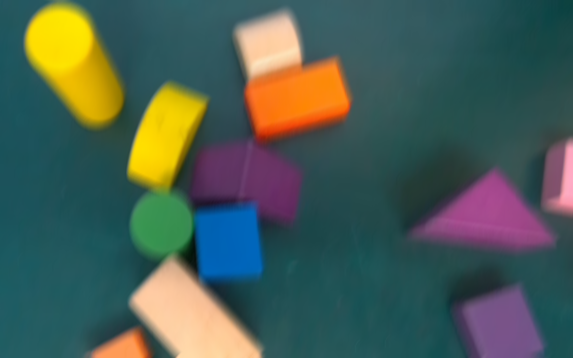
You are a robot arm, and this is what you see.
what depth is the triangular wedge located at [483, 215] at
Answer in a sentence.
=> The triangular wedge located at [483, 215] sits about 214 millimeters away.
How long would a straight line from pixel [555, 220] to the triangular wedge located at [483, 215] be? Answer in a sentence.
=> It comes to 59 millimeters.
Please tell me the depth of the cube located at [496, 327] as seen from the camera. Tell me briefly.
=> Somewhere near 217 millimeters.
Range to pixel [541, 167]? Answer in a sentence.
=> It's roughly 253 millimeters from the lens.
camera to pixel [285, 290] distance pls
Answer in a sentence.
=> The depth is 223 millimeters.
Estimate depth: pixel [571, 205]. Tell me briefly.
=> 239 millimeters.
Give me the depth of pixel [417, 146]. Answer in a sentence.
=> Its depth is about 249 millimeters.
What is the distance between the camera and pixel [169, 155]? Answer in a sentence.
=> It's 219 millimeters away.
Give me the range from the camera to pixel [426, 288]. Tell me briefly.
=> 232 millimeters, roughly.
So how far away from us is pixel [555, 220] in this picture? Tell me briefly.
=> Looks like 247 millimeters.
